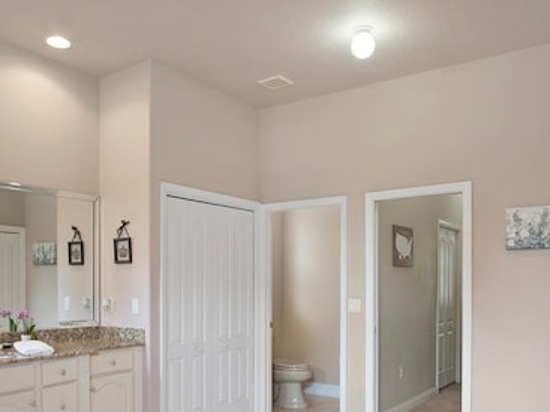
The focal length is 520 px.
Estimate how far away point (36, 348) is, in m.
3.176
